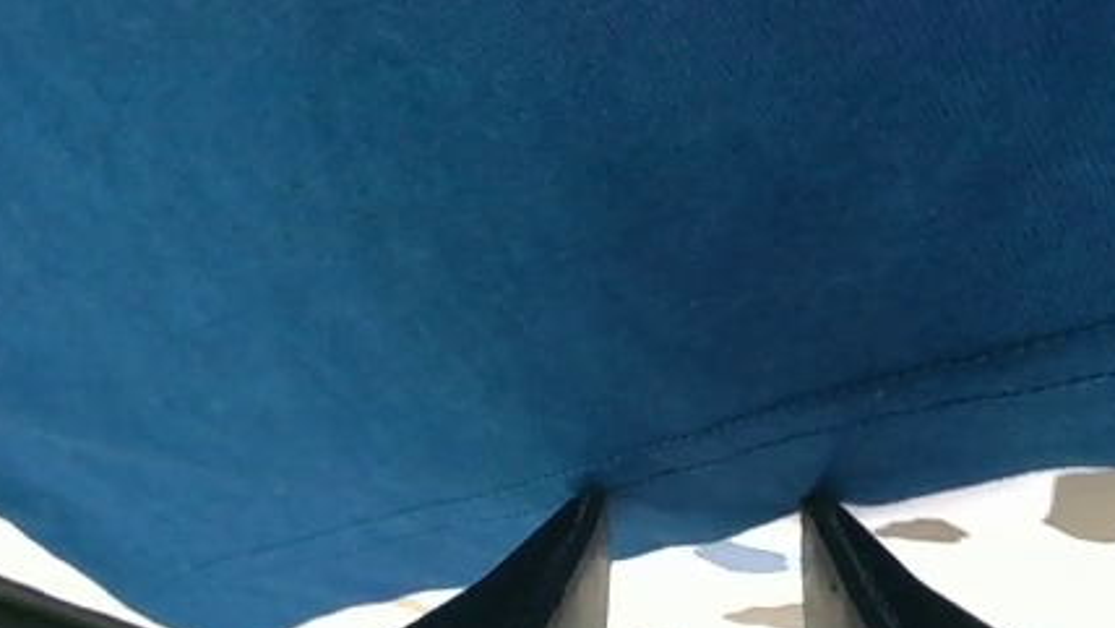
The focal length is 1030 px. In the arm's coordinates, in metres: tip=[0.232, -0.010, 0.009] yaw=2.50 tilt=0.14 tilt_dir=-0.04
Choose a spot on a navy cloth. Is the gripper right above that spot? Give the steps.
Navy cloth: pixel (392, 149)
Going straight down, the gripper lands at: (702, 501)
Error right in the picture ≈ -0.032 m
Error up in the picture ≈ 0.061 m
Picture right, in the arm's axes = (cos(yaw), sin(yaw)) = (cos(2.50), sin(2.50)) = (-0.801, 0.598)
Picture up, in the arm's axes = (-sin(yaw), cos(yaw)) = (-0.598, -0.801)
Move = error right × picture right + error up × picture up = -0.032 × (-0.801, 0.598) + 0.061 × (-0.598, -0.801) = (-0.011, -0.068) m
Goal = tip + move = (0.232, -0.010) + (-0.011, -0.068) = (0.221, -0.078) m
Distance to move = √((-0.011)² + (-0.068)²) = 0.069 m
Lined up (within 0.02 m)? 0.069 ≥ 0.02, so no
